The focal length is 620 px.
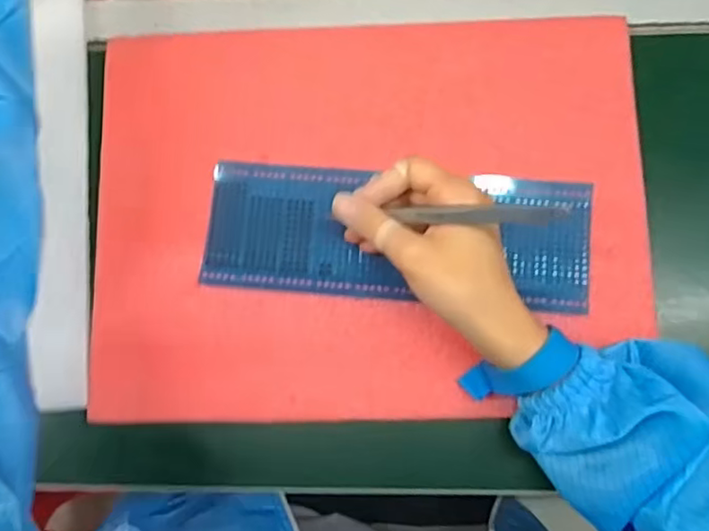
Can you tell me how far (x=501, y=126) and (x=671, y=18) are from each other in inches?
5.62

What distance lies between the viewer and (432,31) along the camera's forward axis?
0.421m

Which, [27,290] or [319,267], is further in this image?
[319,267]

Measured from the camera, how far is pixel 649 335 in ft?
1.241

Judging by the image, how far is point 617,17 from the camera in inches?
16.32

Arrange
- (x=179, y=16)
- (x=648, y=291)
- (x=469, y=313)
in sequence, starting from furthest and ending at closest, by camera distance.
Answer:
1. (x=179, y=16)
2. (x=648, y=291)
3. (x=469, y=313)

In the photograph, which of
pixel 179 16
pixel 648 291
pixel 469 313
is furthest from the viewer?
pixel 179 16

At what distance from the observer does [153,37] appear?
1.398 ft

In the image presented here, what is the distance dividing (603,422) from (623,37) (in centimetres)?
25.4

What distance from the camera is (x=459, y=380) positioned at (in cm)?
37.6

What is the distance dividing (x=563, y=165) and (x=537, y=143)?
22 mm

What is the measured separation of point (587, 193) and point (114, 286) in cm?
30.6

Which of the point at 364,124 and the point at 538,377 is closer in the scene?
the point at 538,377

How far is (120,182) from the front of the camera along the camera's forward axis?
40.6 centimetres

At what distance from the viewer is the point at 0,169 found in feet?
0.952

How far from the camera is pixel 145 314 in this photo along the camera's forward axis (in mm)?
393

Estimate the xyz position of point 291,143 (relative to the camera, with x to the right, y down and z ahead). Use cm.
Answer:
(-4.2, -8.1, 41.2)

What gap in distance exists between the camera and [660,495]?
0.309 m

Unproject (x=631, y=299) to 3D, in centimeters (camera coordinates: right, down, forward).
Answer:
(17.0, 2.1, 37.9)

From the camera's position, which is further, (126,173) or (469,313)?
(126,173)

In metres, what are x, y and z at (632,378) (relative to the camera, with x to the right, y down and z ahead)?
(0.140, 0.057, 0.312)

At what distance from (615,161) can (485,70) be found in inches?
4.03

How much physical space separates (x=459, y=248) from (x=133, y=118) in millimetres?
237
